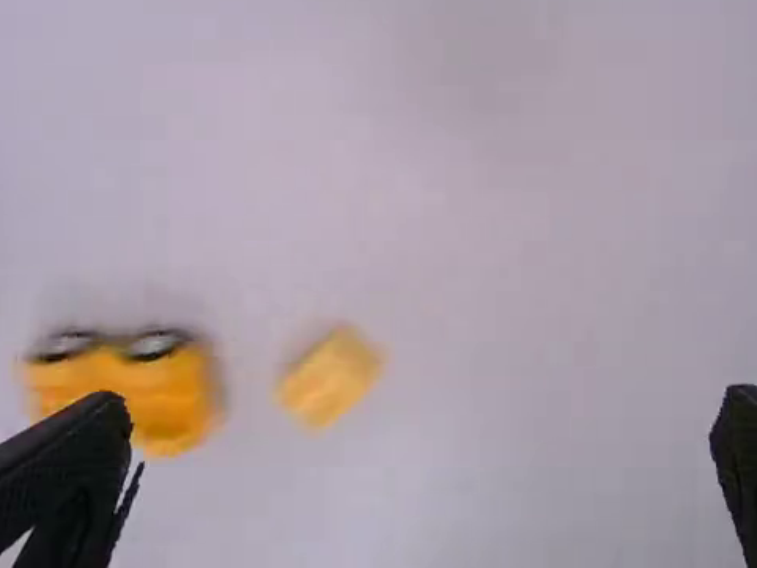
Q: Q: lateral offset of the block from the end effector's fingertips.
[1] 4.8 cm right [2] 4.8 cm left
A: 2
Q: How far forward is the block, measured from the fingertips along where the gripper points?
[1] 7.9 cm [2] 16.8 cm
A: 2
